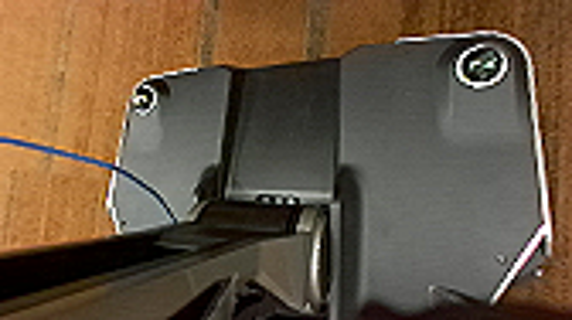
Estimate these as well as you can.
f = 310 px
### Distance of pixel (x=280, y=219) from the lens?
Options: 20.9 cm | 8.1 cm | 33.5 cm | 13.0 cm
33.5 cm

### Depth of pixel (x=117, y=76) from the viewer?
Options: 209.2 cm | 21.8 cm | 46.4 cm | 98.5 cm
98.5 cm

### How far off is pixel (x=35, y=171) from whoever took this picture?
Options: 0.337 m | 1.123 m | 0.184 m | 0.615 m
1.123 m

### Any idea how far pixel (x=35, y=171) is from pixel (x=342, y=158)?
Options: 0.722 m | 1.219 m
1.219 m

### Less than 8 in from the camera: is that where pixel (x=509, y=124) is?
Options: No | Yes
No

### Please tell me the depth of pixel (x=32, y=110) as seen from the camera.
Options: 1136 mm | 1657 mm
1136 mm

